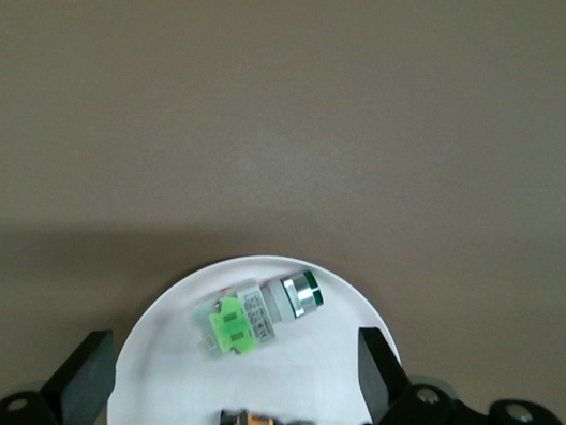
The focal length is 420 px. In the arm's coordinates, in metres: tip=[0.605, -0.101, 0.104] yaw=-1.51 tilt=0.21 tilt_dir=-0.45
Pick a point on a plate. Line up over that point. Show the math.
Plate: at (170, 393)
Going straight down, the gripper lands at: (229, 295)
Error right in the picture ≈ -0.037 m
Error up in the picture ≈ -0.066 m
Picture right, in the arm's axes = (cos(yaw), sin(yaw)) = (cos(-1.51), sin(-1.51)) = (0.061, -0.998)
Picture up, in the arm's axes = (-sin(yaw), cos(yaw)) = (0.998, 0.061)
Move = error right · picture right + error up · picture up = -0.037 · (0.061, -0.998) + (-0.066) · (0.998, 0.061) = (-0.068, 0.033) m
Target = tip + move = (0.605, -0.101) + (-0.068, 0.033) = (0.537, -0.068) m
Distance to move = √((-0.068)² + 0.033²) = 0.076 m
Lined up before moving (within 0.02 m)? 0.076 ≥ 0.02, so no
